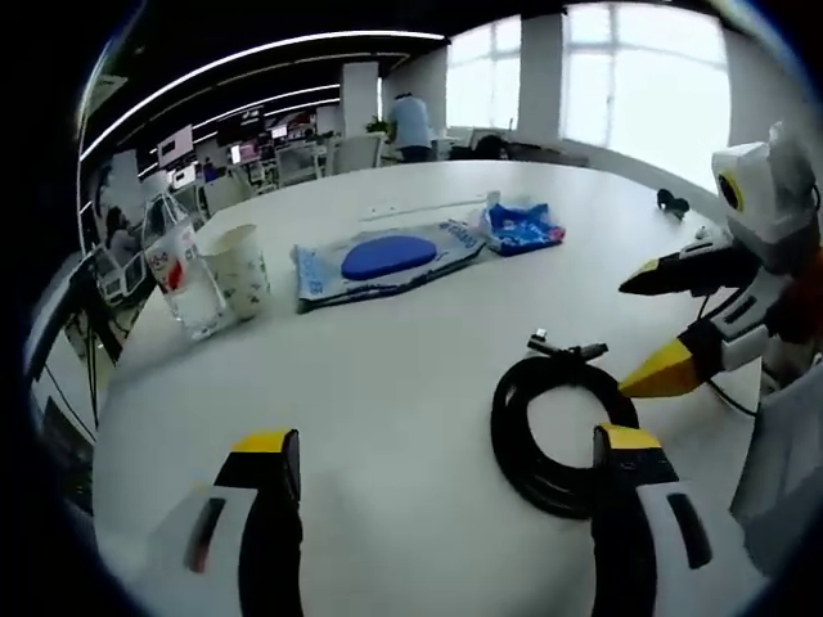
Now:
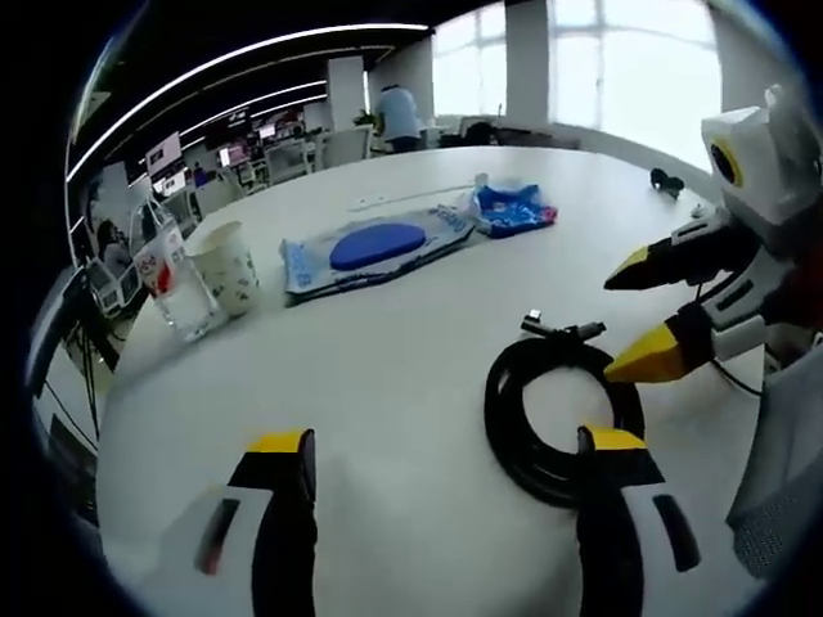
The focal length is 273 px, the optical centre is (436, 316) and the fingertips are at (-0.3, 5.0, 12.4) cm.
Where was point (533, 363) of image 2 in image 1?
[537, 380]
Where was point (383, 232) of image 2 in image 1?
[395, 243]
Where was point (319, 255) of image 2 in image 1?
[330, 263]
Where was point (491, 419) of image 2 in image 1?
[497, 433]
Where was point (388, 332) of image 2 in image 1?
[399, 344]
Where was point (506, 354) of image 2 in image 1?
[512, 371]
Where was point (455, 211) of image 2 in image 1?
[466, 227]
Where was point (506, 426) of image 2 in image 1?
[511, 440]
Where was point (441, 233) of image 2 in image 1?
[452, 248]
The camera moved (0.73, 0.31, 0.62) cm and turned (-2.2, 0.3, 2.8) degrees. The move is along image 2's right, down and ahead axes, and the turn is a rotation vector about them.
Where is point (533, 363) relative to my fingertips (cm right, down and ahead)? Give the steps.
Same point in image 1: (537, 380)
Lens distortion: small
Corrected for the turn = (537, 380) rotated by (2.2, -0.3, -2.8) degrees = (537, 364)
Shift in x = 537 − 533 = 4 px, too small to triangulate
Estimated depth ≈ 16.5 cm
Right of the camera ≈ 6.1 cm
Down from the camera ≈ 3.0 cm
Offset = (right, down, depth) − fingertips = (6.1, 3.0, 16.5) − (-0.3, 5.0, 12.4) = (6.4, -2.0, 4.1) cm
Between the fingers? no
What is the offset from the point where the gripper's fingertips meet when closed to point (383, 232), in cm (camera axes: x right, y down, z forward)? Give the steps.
Same point in image 1: (395, 243)
Lens distortion: small
Corrected for the turn = (395, 243) rotated by (2.2, -0.3, -2.8) degrees = (389, 234)
Shift in x = 389 − 383 = 6 px, too small to triangulate
Estimated depth ≈ 30.7 cm
Right of the camera ≈ -6.3 cm
Down from the camera ≈ -10.0 cm
Offset = (right, down, depth) − fingertips = (-6.3, -10.0, 30.7) − (-0.3, 5.0, 12.4) = (-6.0, -15.0, 18.3) cm
Between the fingers? no
